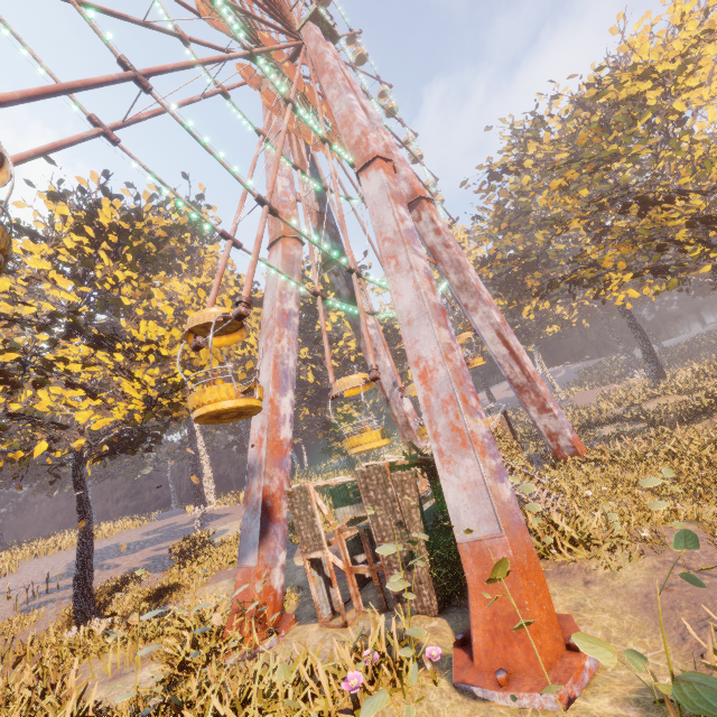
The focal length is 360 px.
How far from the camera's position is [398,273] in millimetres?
11711

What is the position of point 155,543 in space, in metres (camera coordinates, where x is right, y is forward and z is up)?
(-15.93, 28.08, -14.52)

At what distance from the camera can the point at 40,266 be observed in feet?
48.8

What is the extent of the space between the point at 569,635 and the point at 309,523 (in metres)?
6.92

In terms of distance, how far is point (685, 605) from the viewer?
6.89 metres

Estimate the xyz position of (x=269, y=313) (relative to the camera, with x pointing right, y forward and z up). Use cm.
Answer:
(-402, 1617, 205)

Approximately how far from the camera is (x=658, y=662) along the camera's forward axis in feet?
19.8

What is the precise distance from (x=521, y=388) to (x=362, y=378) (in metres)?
10.4

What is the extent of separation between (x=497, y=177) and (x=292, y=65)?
23642 millimetres

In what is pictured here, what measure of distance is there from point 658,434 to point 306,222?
850 inches

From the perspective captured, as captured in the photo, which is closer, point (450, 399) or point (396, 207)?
point (450, 399)

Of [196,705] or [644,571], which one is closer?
[196,705]

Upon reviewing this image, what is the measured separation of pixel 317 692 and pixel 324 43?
1012 inches

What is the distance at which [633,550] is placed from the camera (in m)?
8.90

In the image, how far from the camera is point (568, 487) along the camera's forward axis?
1408 cm

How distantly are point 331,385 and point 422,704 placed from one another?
30.6 ft

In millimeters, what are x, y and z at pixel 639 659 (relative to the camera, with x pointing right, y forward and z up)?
(2157, 2756, -2312)

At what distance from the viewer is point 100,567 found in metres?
23.9

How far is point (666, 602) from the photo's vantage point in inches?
281

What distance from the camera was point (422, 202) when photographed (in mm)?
18219

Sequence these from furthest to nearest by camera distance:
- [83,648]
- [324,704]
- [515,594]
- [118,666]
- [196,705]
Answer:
[83,648], [118,666], [196,705], [515,594], [324,704]

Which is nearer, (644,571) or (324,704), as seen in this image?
(324,704)

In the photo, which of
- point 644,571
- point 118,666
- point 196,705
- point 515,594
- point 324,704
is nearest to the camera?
point 324,704
